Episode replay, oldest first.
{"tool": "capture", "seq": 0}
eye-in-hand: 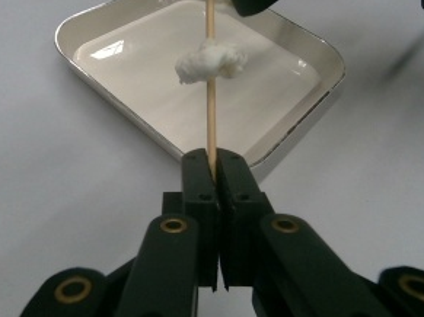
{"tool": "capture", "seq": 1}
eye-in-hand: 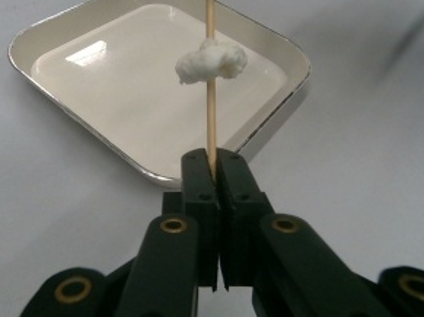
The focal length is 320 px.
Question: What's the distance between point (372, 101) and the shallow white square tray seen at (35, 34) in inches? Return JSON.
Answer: {"answer_in": 9.1}

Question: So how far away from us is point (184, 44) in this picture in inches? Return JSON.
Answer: {"answer_in": 9.1}

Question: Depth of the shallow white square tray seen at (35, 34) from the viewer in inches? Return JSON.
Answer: {"answer_in": 7.3}

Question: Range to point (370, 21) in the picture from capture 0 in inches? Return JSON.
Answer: {"answer_in": 12.1}

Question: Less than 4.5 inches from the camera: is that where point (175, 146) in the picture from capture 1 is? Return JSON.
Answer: {"answer": false}

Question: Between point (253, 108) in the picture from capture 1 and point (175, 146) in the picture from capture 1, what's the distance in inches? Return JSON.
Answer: {"answer_in": 2.4}

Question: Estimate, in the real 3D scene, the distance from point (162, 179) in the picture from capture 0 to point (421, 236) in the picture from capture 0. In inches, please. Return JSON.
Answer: {"answer_in": 5.4}

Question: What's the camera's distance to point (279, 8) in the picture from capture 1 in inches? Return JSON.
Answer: {"answer_in": 11.5}

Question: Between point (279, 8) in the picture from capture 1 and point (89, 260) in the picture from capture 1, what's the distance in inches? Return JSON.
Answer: {"answer_in": 10.5}

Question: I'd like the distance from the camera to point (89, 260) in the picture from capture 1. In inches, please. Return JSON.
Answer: {"answer_in": 5.2}

